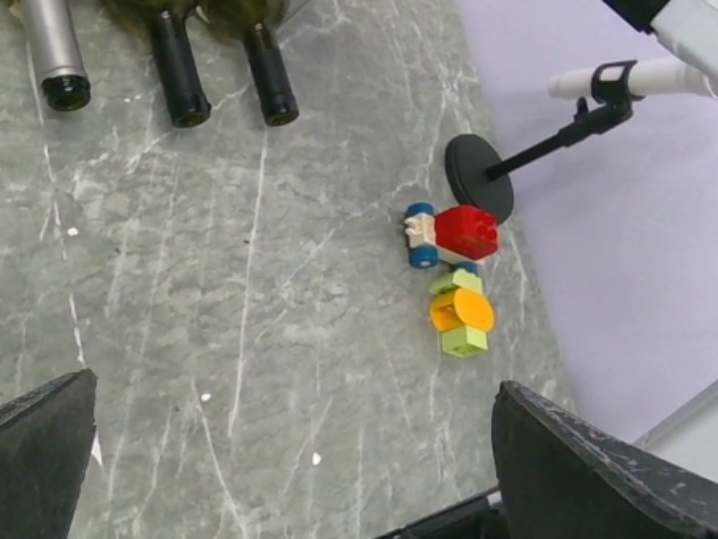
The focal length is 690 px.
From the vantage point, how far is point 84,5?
0.507 m

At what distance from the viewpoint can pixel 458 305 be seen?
2.204 feet

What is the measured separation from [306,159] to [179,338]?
229 millimetres

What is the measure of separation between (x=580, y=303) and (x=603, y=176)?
157 millimetres

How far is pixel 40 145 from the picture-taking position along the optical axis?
44.4cm

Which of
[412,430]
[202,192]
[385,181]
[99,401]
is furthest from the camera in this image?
[385,181]

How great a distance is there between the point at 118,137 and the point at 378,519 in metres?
0.358

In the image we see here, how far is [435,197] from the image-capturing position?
2.493 ft

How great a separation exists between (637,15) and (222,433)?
0.358m

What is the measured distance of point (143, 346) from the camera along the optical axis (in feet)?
1.475

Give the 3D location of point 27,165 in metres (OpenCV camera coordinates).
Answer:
(-0.214, -0.067, 0.433)

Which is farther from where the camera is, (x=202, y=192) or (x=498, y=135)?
(x=498, y=135)

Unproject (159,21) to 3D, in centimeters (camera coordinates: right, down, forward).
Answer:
(-14.2, -17.6, 48.7)

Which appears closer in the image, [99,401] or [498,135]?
[99,401]

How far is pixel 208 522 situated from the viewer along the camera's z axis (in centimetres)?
44.1

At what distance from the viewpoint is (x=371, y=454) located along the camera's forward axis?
0.567 m

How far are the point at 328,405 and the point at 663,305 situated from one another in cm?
45.8

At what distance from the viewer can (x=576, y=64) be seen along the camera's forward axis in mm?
876

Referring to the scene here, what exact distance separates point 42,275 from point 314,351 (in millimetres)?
224

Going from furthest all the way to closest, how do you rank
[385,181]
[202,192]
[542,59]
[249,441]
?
[542,59], [385,181], [202,192], [249,441]

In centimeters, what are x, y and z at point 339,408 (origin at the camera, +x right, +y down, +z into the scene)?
(-1.6, 11.5, 55.9)

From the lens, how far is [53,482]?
120mm

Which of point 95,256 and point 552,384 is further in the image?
point 552,384
